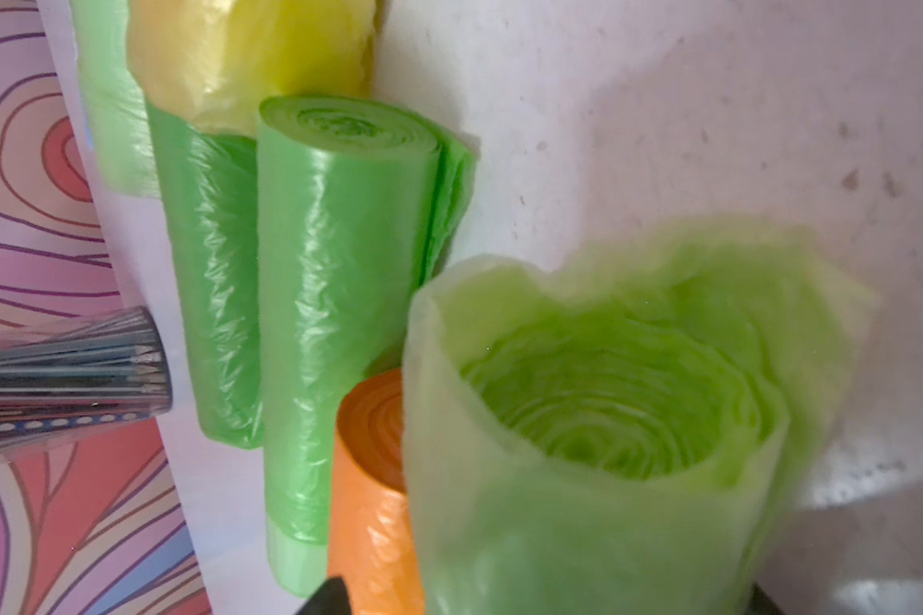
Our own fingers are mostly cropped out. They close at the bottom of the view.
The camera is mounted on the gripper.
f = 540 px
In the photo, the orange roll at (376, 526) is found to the left of the gripper.
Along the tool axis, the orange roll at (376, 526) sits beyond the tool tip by 2.1 centimeters.
